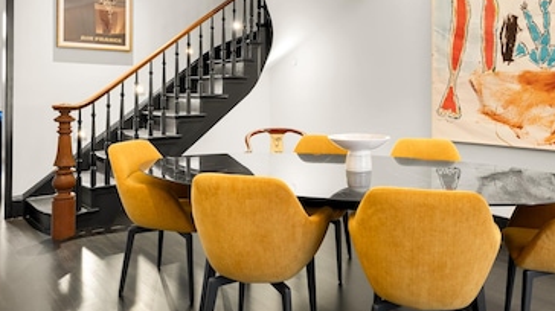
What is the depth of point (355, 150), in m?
2.334
